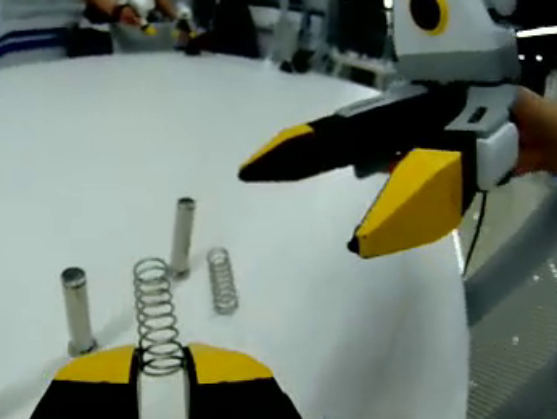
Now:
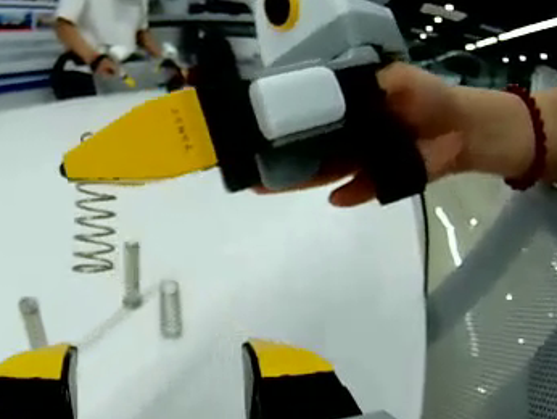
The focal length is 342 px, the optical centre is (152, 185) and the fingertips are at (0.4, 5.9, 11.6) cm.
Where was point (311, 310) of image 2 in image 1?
[363, 289]
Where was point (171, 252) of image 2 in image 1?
[218, 214]
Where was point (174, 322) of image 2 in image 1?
[228, 296]
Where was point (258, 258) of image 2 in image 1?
[305, 231]
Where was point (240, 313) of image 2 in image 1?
[293, 289]
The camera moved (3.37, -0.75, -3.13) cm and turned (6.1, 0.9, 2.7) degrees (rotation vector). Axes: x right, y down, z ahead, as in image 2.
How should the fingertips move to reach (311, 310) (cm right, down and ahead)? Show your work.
Match in image 1: (363, 289)
Lens distortion: too large to triangulate
Depth ≈ 24.6 cm
Right of the camera ≈ 13.0 cm
Down from the camera ≈ 10.2 cm
Offset = (right, down, depth) - fingertips = (13.0, 10.2, 24.6) - (0.4, 5.9, 11.6) = (12.6, 4.3, 13.0) cm
Between the fingers? no
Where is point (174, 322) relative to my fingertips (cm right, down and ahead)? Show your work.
Match in image 1: (228, 296)
Lens distortion: small
With the camera's turn undone = (228, 296) rotated by (-6.1, -0.9, -2.7) degrees = (232, 334)
Disparity in x = 232 - 174 = 58 px
Pixels from centre = 232 - 152 = 80 px
Depth = (focal length × move right - pixels from centre × move ahead) / disparity = (342 × 3.37 - 80 × (-3.13)) / 58 = (1152.54 - (-250.4)) / 58 = 1402.94 / 58 = 24.2 cm
Right of the camera ≈ 1.6 cm
Down from the camera ≈ 10.2 cm
Offset = (right, down, depth) - fingertips = (1.6, 10.2, 24.2) - (0.4, 5.9, 11.6) = (1.2, 4.3, 12.6) cm
Between the fingers? no
